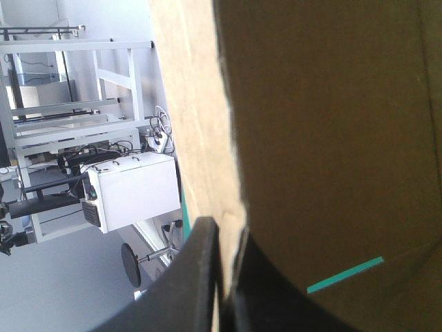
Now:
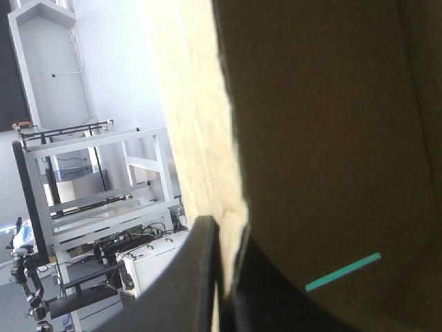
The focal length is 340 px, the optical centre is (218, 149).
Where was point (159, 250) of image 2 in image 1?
[125, 166]
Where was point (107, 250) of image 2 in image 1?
[71, 161]
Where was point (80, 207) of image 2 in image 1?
[44, 116]
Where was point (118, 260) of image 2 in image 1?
[82, 171]
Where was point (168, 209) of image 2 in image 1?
[137, 129]
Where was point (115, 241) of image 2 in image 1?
[80, 153]
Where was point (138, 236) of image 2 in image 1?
[104, 152]
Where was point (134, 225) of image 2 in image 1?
[100, 140]
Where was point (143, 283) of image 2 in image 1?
[107, 195]
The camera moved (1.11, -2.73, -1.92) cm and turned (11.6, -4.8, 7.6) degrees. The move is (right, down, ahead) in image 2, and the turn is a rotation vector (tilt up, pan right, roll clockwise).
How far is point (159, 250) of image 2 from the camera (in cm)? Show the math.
Match in image 1: (125, 166)
Lens distortion: small
With the camera's turn undone = (125, 166) rotated by (-11.6, 4.8, -7.6) degrees = (160, 246)
Parallax in y = 246 − 250 = -4 px, too small to triangulate
Depth ≈ 308.9 cm
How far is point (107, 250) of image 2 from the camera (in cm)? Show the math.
Match in image 1: (71, 161)
Lens distortion: small
With the camera's turn undone = (71, 161) rotated by (-11.6, 4.8, -7.6) degrees = (107, 247)
Parallax in y = 247 − 250 = -3 px, too small to triangulate
Depth ≈ 328.8 cm
